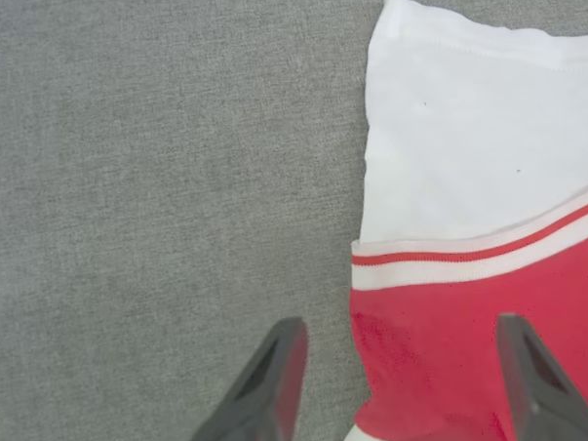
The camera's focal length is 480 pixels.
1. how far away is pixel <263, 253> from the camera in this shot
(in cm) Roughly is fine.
21 centimetres.
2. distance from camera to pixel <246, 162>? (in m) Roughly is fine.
0.23 metres.
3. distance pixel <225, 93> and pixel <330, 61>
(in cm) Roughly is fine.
5 centimetres.
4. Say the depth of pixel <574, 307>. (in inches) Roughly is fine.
7 inches.
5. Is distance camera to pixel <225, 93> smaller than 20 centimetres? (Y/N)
N.
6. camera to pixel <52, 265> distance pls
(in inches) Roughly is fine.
9 inches.
